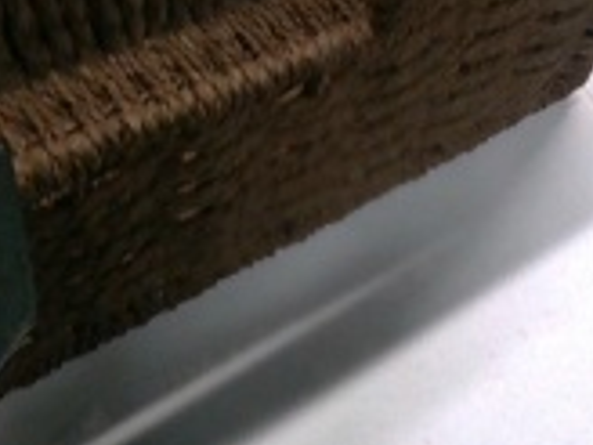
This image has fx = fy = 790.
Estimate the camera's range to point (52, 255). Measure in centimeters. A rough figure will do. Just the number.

14

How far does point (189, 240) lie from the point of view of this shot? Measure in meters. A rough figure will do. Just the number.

0.17

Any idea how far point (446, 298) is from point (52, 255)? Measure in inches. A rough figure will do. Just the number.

4

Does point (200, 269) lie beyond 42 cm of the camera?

no

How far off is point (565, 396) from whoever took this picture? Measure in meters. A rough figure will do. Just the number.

0.19

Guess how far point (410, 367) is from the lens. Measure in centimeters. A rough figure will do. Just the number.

19

